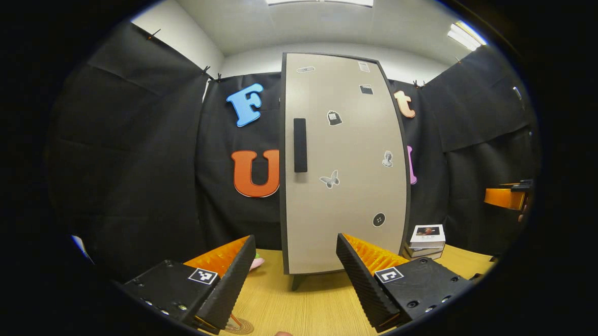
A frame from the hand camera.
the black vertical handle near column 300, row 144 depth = 40 cm
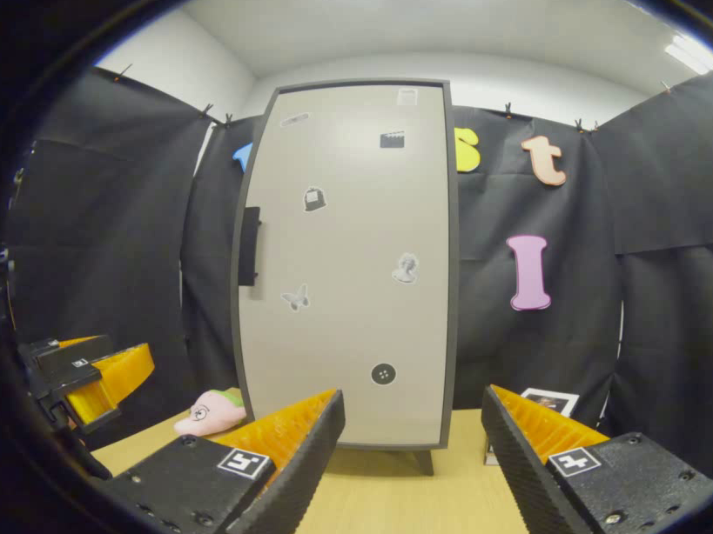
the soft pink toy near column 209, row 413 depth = 59 cm
